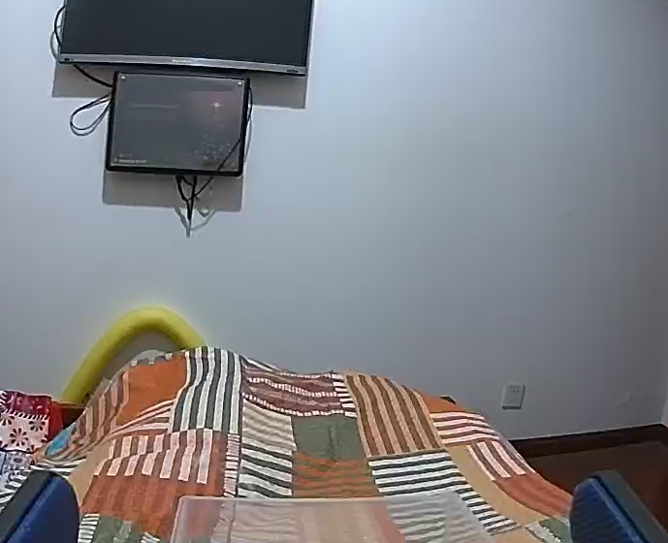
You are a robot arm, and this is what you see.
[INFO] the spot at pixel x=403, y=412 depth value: 1.0 meters
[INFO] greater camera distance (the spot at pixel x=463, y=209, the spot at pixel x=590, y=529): the spot at pixel x=463, y=209
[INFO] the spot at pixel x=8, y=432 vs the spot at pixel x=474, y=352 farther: the spot at pixel x=474, y=352
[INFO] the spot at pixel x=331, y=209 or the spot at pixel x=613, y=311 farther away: the spot at pixel x=613, y=311
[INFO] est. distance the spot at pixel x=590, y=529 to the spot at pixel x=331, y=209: 1.7 meters
